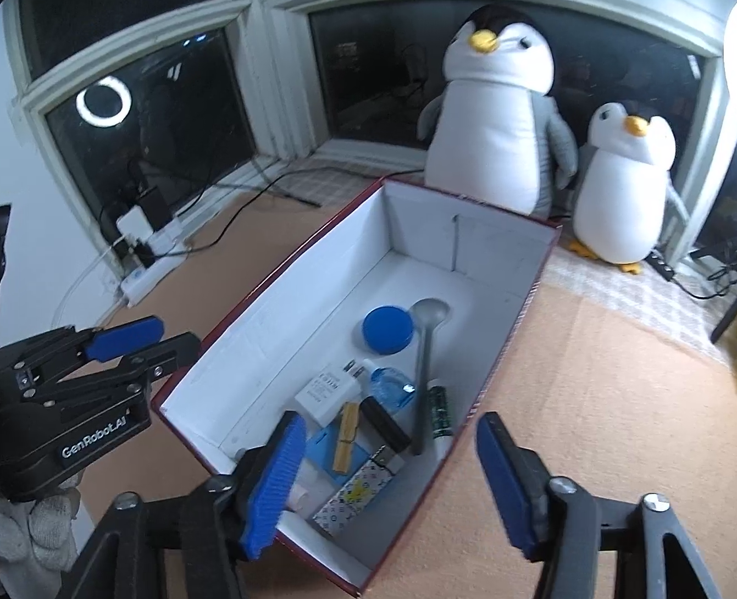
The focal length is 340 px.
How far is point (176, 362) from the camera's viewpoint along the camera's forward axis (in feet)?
0.526

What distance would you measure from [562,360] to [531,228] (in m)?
0.128

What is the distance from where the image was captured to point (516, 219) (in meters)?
0.279

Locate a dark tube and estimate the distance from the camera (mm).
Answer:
(439,409), 254 mm

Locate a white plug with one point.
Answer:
(328, 393)

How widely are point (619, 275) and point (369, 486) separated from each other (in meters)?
0.382

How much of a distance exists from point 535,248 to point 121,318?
1.805ft

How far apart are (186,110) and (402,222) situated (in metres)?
0.465

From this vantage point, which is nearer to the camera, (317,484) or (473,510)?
(473,510)

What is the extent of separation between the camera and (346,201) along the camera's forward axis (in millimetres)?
512

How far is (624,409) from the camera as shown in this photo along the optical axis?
0.234 metres

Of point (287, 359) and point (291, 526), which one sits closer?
point (291, 526)

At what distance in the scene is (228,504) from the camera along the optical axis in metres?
0.066

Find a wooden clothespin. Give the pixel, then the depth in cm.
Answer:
[346,436], 24.8 cm

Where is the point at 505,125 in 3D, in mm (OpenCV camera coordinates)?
(148, -197, 320)

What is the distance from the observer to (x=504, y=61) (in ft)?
0.911

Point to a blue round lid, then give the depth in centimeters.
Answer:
[386, 329], 31.7 centimeters

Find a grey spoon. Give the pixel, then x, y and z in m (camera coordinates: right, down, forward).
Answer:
(423, 362), at (0.049, 0.057, 0.299)

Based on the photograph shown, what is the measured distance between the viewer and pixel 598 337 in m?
0.290

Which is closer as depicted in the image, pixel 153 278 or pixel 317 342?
pixel 317 342

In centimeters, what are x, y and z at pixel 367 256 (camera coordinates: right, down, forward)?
(-0.1, -4.7, 37.4)

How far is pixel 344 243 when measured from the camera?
12.89 inches
